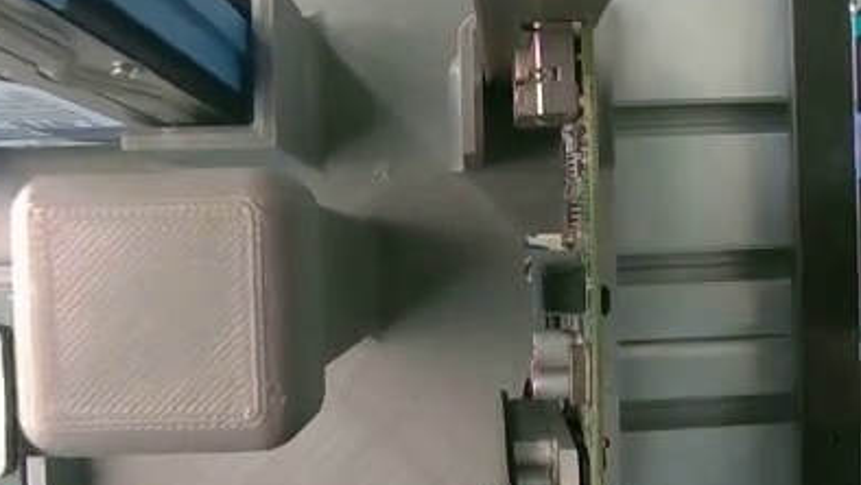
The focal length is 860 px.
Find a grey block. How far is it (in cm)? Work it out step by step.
Position in the image: (169, 285)
Opposite edges: (17, 319), (322, 306)
Span in pixels = sqrt((322 - 17)^2 + (319 - 306)^2) = 305 px
Real span: about 3.0 cm
Depth = focal length * real span / span in pixels = 860 * 3.0 / 305 = 8.5 cm
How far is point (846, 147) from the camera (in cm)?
21.4
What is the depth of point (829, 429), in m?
0.220
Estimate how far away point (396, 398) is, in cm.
22.7
